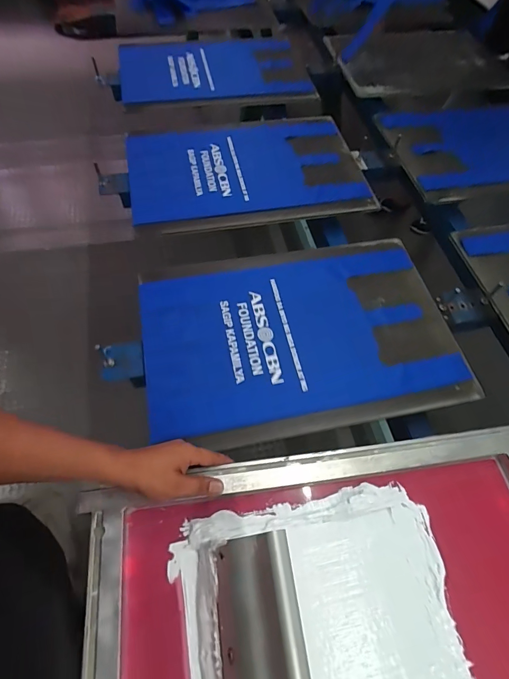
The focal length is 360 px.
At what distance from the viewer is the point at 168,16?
1.381m

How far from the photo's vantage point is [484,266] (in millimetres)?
813

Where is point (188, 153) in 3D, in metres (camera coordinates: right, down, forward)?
(-0.173, -0.486, 0.949)

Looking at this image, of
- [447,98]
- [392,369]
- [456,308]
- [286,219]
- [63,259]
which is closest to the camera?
[392,369]

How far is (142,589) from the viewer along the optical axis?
45.0cm

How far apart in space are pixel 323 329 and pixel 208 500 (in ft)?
1.236

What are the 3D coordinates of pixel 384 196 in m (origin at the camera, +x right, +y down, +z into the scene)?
(0.693, -0.761, 1.935)

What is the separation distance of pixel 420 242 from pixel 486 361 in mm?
938

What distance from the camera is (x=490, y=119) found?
1151 millimetres

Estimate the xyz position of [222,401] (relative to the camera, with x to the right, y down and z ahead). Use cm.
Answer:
(-5.8, 11.1, 64.6)

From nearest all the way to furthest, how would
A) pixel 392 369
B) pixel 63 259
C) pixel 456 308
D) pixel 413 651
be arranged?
pixel 413 651, pixel 392 369, pixel 456 308, pixel 63 259

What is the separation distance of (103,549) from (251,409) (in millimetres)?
304

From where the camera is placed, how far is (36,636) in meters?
0.394

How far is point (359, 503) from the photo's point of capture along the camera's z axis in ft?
1.643

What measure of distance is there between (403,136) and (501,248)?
39.2 cm

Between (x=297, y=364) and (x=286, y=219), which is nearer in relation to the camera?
(x=297, y=364)

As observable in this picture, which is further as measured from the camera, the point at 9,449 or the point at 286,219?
the point at 286,219

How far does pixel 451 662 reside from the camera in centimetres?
42.9

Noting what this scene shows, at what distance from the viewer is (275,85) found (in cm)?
112.1

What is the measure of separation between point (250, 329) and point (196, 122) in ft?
2.458

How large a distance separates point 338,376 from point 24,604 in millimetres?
537

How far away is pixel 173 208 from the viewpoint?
0.881 metres

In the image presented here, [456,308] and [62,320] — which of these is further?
[62,320]
